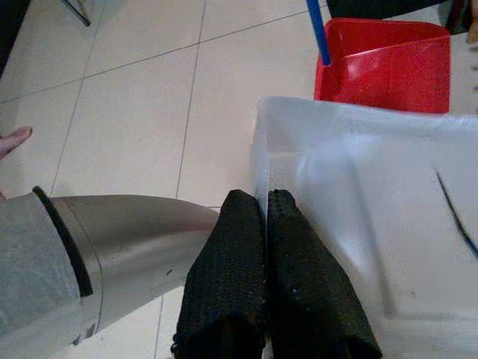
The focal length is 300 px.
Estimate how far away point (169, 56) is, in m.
1.011
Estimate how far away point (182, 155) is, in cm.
87.3
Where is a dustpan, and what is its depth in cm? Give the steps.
Position in the image: (385, 63)
Edges: (319, 50), (450, 68)
Size in pixels = sqrt((450 - 319)^2 + (68 - 50)^2) = 132 px
Real size: about 27.9 cm
Distance = focal length * real size / size in pixels = 300 * 27.9 / 132 = 63.4 cm
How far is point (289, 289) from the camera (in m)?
0.060
